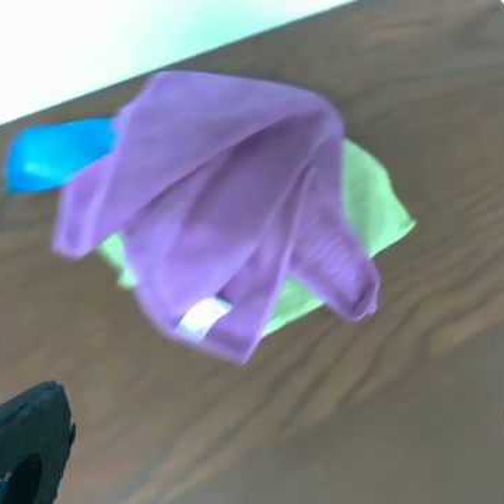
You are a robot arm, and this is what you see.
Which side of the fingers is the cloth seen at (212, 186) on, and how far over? left by 4.9 cm
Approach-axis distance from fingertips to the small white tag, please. 20.1 cm
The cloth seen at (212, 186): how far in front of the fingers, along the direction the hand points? 22.8 cm
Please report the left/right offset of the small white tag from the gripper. left by 5.6 cm
